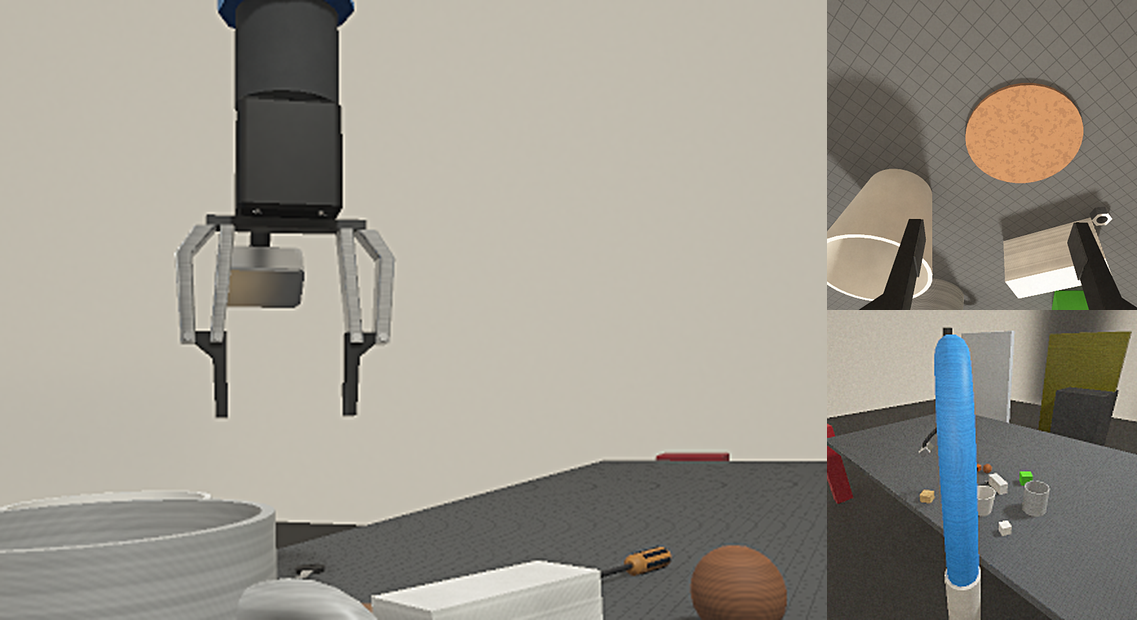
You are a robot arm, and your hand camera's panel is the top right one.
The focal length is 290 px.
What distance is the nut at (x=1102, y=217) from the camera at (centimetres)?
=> Looks like 27.8 centimetres.
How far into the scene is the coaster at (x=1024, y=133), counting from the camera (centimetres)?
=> 22.1 centimetres or so.
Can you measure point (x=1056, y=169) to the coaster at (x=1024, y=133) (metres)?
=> ~0.046 metres
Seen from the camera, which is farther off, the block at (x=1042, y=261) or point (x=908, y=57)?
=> The more distant is the block at (x=1042, y=261).
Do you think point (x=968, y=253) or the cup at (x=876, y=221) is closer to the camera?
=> It looks like the cup at (x=876, y=221) is nearer.
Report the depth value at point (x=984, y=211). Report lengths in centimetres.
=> 28.0 centimetres, roughly.
